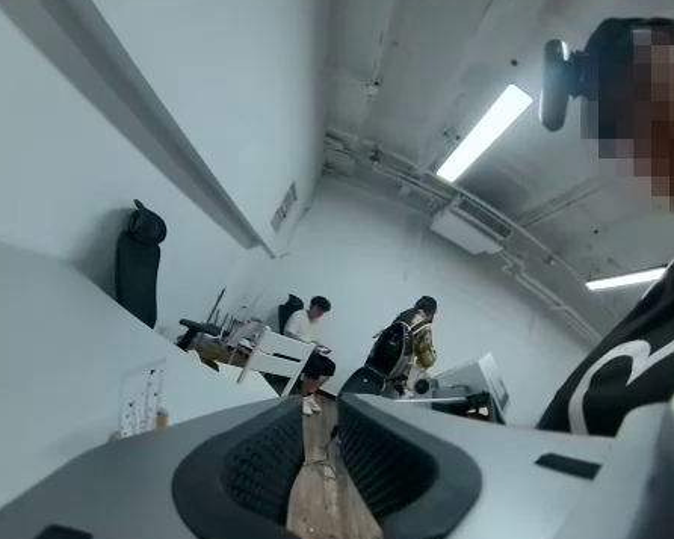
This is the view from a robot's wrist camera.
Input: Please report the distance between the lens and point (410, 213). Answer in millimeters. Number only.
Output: 3205
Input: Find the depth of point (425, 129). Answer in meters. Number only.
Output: 2.166
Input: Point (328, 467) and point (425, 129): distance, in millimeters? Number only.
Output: 3195
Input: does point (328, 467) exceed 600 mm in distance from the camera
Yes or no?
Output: yes
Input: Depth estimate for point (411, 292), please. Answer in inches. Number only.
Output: 117.9
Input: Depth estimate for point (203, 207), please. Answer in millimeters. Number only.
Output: 1353
